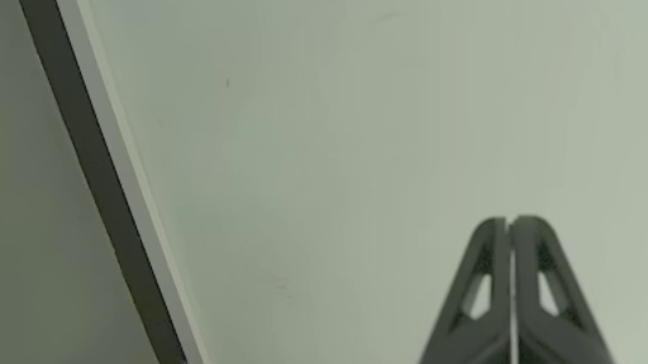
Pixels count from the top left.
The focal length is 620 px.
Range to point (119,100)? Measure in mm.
756
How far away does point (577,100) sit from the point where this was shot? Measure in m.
0.605
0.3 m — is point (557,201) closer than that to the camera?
No.
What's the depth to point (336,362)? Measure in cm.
89.5
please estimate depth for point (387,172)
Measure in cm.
71.1
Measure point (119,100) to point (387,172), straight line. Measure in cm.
30.2
